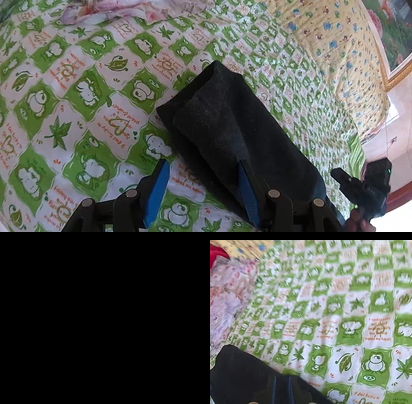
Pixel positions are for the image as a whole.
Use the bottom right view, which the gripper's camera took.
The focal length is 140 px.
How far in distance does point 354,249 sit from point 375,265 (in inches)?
3.03

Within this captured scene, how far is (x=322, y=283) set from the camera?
27.8 cm

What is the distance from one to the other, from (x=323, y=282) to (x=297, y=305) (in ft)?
0.240

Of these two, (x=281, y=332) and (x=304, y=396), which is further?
(x=281, y=332)

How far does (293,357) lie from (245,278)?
434 mm

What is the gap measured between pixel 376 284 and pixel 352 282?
4.6 cm

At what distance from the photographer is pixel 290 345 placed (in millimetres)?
239

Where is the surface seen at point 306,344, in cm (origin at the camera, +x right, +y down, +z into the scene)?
(-0.7, 3.5, 21.9)

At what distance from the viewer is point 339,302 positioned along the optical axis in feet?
0.751

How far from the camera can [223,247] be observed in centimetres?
48.9

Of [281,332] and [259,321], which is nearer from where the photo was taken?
[281,332]

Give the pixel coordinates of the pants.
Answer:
(242, 371)

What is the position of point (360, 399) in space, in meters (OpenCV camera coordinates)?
(0.060, 0.082, 0.130)

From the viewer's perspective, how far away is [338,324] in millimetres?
207

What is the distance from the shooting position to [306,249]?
1.223ft

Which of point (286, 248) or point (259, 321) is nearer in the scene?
point (259, 321)

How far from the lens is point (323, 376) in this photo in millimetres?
172

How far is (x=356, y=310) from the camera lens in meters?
0.202
